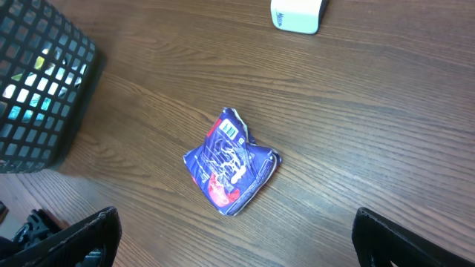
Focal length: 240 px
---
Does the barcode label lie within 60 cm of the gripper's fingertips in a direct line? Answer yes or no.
yes
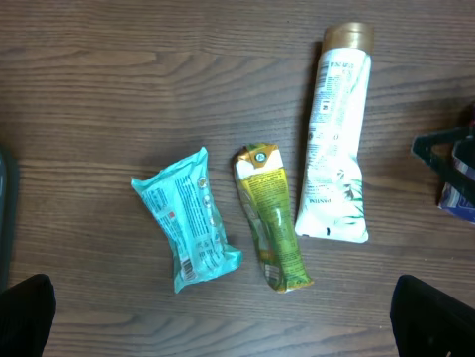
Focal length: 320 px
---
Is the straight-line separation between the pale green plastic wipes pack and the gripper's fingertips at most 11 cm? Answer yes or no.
no
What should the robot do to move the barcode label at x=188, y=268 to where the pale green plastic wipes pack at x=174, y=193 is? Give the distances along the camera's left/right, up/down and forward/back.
1.3 cm to the left, then 7.4 cm up, then 0.3 cm back
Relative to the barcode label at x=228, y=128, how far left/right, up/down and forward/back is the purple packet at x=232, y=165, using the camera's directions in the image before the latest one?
0.6 cm to the right, then 5.6 cm down, then 2.2 cm back
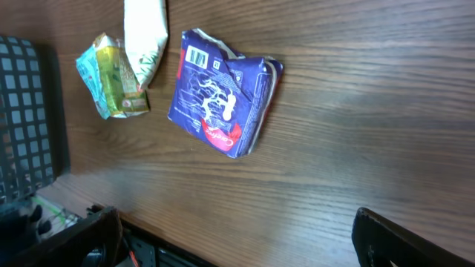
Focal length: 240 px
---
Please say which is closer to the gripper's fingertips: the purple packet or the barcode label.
the purple packet
